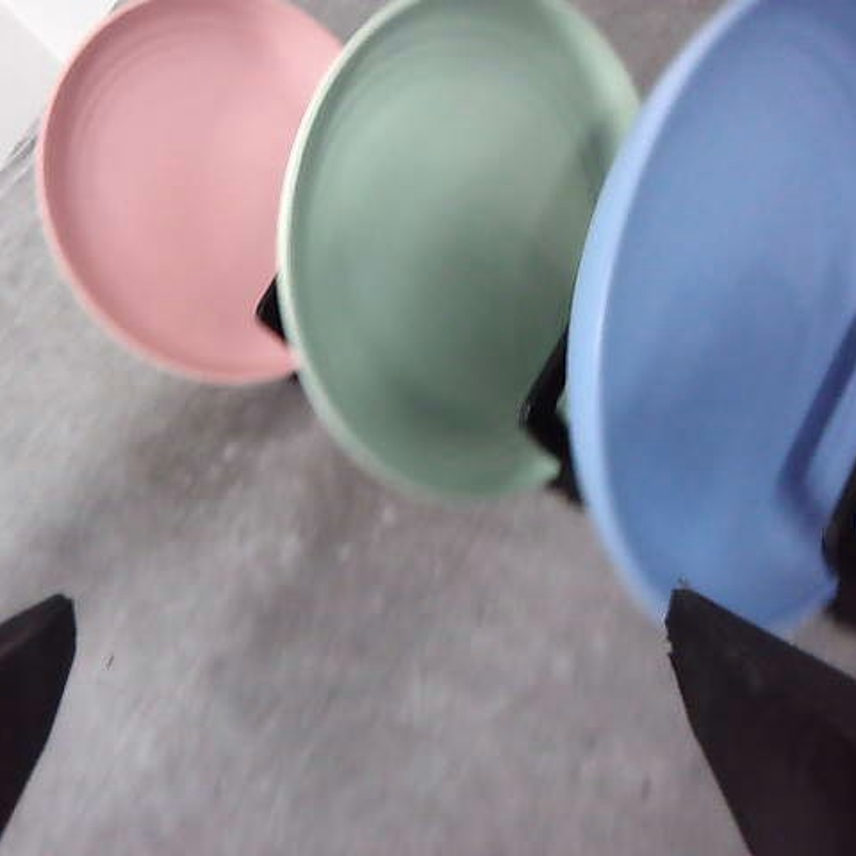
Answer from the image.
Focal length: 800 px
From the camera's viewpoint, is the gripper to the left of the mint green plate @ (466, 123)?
Yes

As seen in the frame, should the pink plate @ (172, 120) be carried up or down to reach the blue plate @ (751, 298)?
Down

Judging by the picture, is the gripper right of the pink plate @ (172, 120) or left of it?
Right

